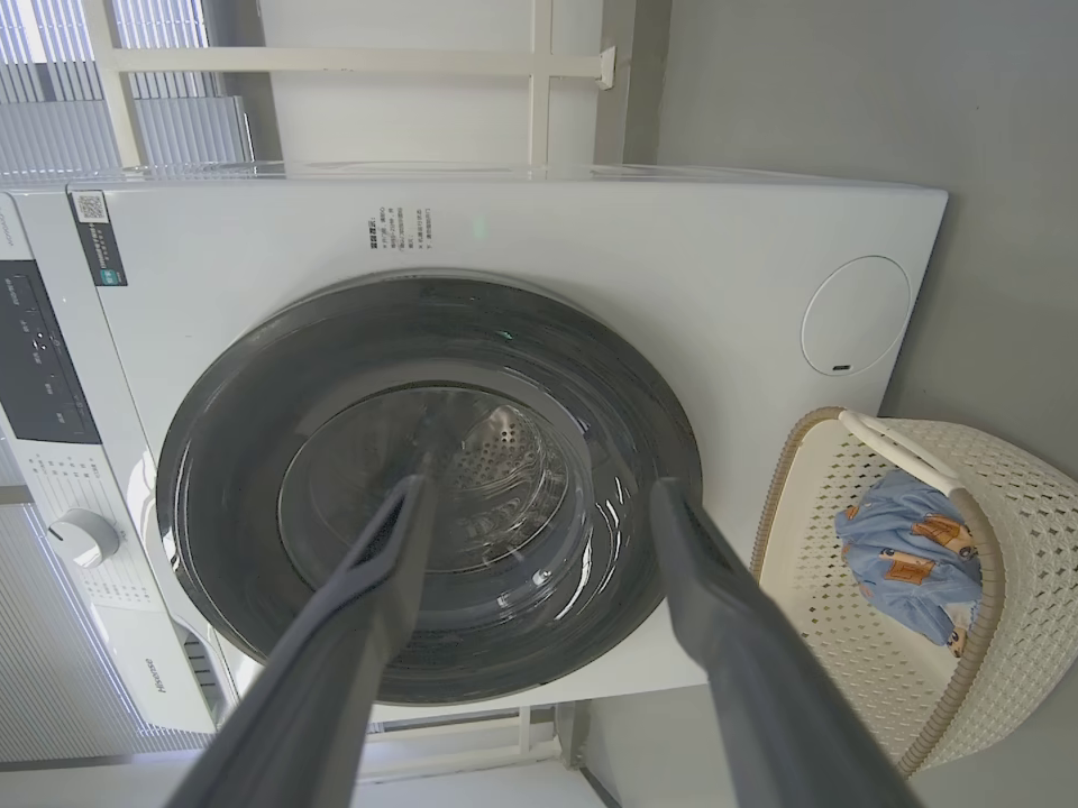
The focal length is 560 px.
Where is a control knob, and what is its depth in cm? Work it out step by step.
Location: (84, 538)
Opposite edges: (65, 513), (103, 561)
Size in the image = √((103 − 65)² + (561 − 513)²) = 61 px
Real size ≈ 5.3 cm
Depth = focal length × real size ÷ size in the image = 560 × 5.3 ÷ 61 = 48.7 cm
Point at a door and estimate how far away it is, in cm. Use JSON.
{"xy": [256, 392], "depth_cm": 40.3}
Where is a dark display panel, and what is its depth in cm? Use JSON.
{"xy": [21, 348], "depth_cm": 40.5}
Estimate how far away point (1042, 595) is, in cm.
32.4
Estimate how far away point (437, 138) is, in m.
1.137
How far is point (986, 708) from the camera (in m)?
0.355
